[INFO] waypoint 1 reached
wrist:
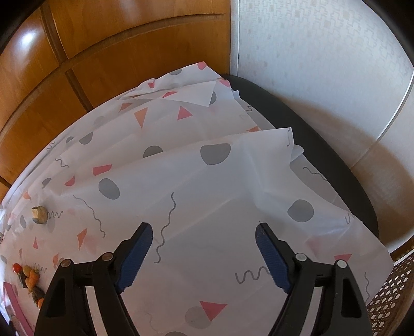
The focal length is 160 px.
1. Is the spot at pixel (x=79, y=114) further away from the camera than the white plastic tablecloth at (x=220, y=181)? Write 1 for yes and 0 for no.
1
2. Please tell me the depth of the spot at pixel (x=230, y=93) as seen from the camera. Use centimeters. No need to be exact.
27
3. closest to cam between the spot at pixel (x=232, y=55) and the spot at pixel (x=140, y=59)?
spot at pixel (x=140, y=59)
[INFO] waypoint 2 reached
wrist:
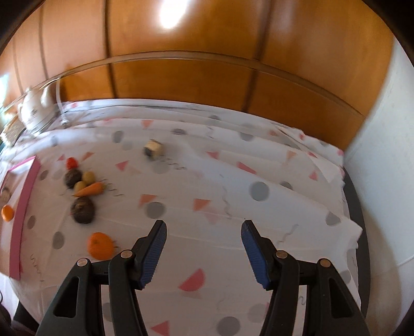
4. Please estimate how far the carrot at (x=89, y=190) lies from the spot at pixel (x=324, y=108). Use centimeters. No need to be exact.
56
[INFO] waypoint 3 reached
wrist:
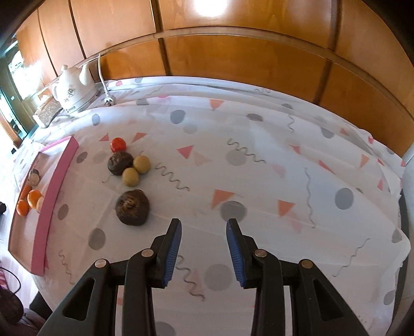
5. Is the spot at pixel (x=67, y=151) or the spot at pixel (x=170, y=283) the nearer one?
spot at pixel (x=170, y=283)
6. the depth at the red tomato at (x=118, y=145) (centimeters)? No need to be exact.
24
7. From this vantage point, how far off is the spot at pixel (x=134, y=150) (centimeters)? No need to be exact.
26
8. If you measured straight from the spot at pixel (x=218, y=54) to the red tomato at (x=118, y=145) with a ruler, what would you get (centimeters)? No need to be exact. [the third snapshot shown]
29
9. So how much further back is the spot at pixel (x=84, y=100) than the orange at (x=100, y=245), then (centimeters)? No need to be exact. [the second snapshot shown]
24
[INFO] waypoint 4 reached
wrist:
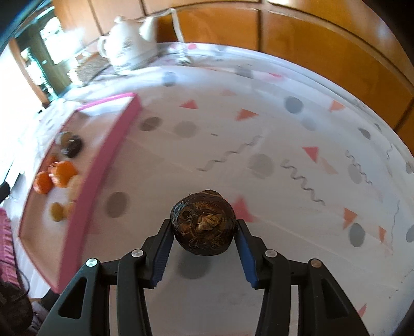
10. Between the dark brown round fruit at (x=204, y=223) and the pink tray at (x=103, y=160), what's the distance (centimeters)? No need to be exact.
15
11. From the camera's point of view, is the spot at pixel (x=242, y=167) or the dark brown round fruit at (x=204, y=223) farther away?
spot at pixel (x=242, y=167)
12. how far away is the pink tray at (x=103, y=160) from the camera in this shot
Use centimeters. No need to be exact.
17
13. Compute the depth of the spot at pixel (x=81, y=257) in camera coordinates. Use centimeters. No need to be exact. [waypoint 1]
15
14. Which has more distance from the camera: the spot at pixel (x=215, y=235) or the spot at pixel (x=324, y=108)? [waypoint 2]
spot at pixel (x=324, y=108)
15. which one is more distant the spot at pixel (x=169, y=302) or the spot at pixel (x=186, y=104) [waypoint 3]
spot at pixel (x=186, y=104)
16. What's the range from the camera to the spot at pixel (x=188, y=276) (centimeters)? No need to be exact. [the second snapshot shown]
18
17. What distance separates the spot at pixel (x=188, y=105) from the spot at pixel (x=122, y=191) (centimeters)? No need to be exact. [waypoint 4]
15
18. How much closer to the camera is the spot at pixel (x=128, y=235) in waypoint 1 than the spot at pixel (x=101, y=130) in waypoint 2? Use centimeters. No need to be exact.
14
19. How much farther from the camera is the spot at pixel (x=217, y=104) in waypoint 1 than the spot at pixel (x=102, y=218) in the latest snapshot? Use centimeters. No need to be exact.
10
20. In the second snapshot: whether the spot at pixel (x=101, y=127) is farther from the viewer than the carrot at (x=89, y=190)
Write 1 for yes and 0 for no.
1
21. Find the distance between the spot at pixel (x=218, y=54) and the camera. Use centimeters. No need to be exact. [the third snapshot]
28
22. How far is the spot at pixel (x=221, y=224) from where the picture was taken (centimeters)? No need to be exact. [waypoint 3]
18
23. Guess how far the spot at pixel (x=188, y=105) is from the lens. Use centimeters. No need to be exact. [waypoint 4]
22
